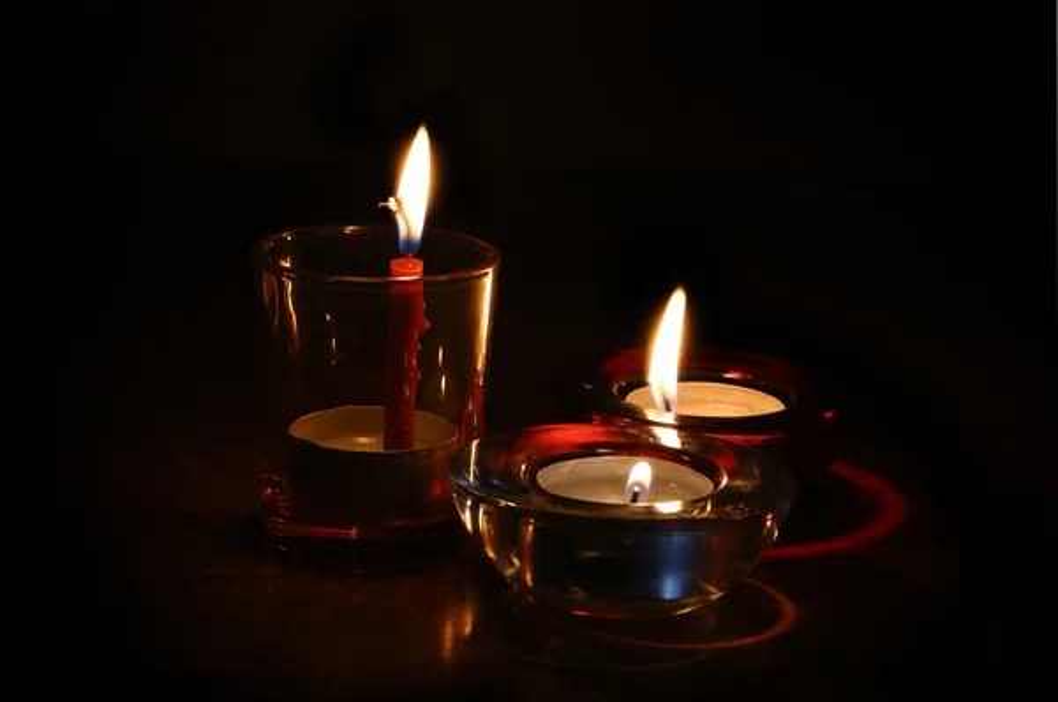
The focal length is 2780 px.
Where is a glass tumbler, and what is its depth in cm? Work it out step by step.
Pixel: (367, 378)
Endpoints: (346, 540), (388, 230)
Size in pixels = √((388 − 346)² + (540 − 230)²) = 313 px
Real size ≈ 7.0 cm
Distance = focal length × real size / size in pixels = 2780 × 7.0 / 313 = 62.2 cm
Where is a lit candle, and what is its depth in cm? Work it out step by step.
Pixel: (408, 293)
Endpoints: (397, 448), (422, 127)
Size in pixels = √((422 − 397)² + (448 − 127)²) = 322 px
Real size ≈ 7.1 cm
Distance = focal length × real size / size in pixels = 2780 × 7.1 / 322 = 61.3 cm
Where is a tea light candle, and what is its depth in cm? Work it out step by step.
Pixel: (623, 480)
Endpoints: (536, 477), (713, 485)
Size in pixels = √((713 − 536)² + (485 − 477)²) = 177 px
Real size ≈ 3.9 cm
Distance = focal length × real size / size in pixels = 2780 × 3.9 / 177 = 61.3 cm
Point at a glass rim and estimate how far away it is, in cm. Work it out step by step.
Pixel: (369, 279)
Endpoints: (253, 253), (499, 260)
Size in pixels = √((499 − 253)² + (260 − 253)²) = 246 px
Real size ≈ 5.5 cm
Distance = focal length × real size / size in pixels = 2780 × 5.5 / 246 = 62.2 cm
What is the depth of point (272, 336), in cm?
62.1
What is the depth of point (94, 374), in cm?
73.5
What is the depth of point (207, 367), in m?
0.750
